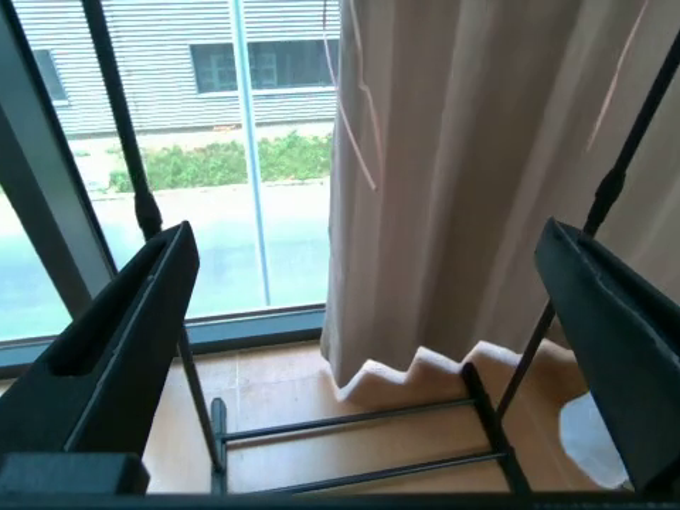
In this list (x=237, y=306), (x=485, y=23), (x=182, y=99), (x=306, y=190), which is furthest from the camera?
(x=237, y=306)

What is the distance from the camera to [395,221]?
3.422 ft

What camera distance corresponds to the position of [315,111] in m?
1.082

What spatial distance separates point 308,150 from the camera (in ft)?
3.765

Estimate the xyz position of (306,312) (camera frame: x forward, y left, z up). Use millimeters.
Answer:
(1524, 112, -189)

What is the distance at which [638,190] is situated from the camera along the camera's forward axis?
3.616ft

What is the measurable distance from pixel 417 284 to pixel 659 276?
73.9 cm

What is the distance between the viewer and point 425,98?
84.4cm

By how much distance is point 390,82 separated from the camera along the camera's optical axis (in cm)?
80.6

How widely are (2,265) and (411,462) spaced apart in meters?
1.209

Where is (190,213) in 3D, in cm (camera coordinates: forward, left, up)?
(121.4, 39.6, 11.0)

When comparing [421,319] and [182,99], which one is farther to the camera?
[421,319]

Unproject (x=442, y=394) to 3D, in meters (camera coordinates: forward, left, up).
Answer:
(1.408, -0.311, -0.426)

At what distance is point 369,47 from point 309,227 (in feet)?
2.095

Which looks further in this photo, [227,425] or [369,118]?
[227,425]

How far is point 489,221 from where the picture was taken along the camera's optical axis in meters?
1.090

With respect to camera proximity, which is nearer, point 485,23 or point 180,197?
point 485,23

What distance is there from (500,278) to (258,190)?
686 mm

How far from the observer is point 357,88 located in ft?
2.579

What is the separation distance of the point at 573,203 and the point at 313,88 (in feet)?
2.187

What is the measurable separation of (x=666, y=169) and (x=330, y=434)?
3.512ft

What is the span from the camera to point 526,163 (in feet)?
3.209

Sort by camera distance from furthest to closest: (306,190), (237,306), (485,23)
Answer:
(237,306) > (306,190) > (485,23)
